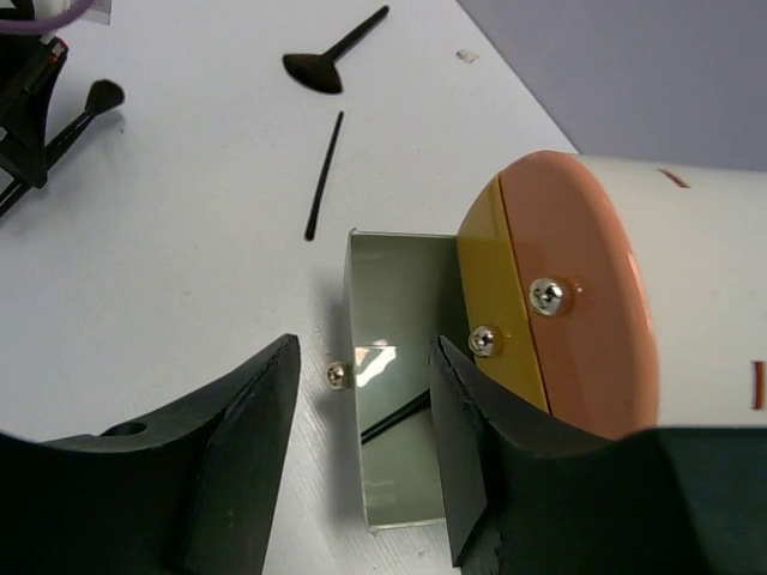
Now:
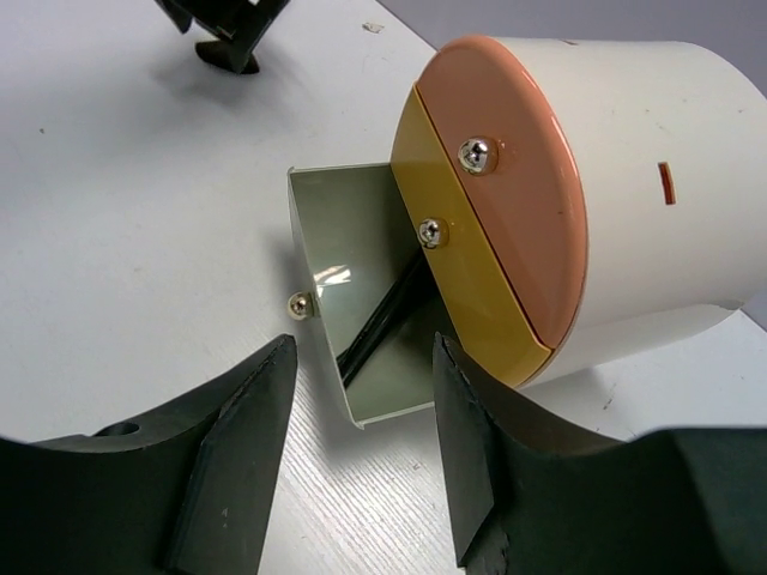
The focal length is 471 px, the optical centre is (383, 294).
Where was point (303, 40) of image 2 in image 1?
[393, 61]
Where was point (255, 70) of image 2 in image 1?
[337, 89]
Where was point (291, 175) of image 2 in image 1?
[352, 236]
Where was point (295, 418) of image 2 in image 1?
[310, 477]
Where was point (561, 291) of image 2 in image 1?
hidden
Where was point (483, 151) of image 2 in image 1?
[557, 295]
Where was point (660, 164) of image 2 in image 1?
[755, 362]
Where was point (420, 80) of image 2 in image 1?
[504, 172]
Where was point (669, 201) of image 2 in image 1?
[757, 406]
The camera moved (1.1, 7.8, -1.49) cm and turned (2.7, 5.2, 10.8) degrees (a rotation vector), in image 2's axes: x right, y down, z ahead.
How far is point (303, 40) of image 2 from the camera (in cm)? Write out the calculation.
Match in image 1: (393, 61)
Lens distortion: small
Corrected for the turn = (393, 61) rotated by (-2.7, -5.2, -10.8) degrees = (310, 93)
Shift in y = 93 - 40 = 53 px
Pixels from centre = 93 - 294 = -201 px
Depth = (focal length * move down - pixels from centre * move ahead) / shift = (471 * 7.8 - (-201) * (-1.49)) / 53 = (3673.8 - 299.49) / 53 = 3374.31 / 53 = 63.7 cm
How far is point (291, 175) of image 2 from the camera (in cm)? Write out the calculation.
Match in image 1: (352, 236)
Lens distortion: small
Corrected for the turn = (352, 236) rotated by (-2.7, -5.2, -10.8) degrees = (301, 269)
Shift in y = 269 - 175 = 94 px
Pixels from centre = 269 - 294 = -25 px
Depth = (focal length * move down - pixels from centre * move ahead) / shift = (471 * 7.8 - (-25) * (-1.49)) / 94 = (3673.8 - 37.25) / 94 = 3636.55 / 94 = 38.7 cm
